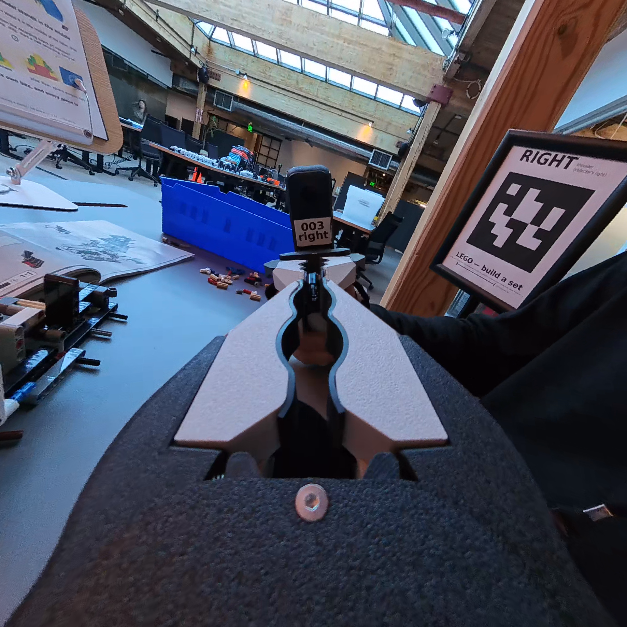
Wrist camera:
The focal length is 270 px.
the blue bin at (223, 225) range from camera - 20 in
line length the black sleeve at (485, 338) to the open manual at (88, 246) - 22 in
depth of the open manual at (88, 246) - 15 in
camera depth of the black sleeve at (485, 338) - 15 in
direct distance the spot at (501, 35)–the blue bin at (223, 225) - 196 in
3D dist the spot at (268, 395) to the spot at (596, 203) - 24 in
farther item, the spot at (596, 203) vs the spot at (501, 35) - the spot at (501, 35)
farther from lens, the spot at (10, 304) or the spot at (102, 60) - the spot at (102, 60)
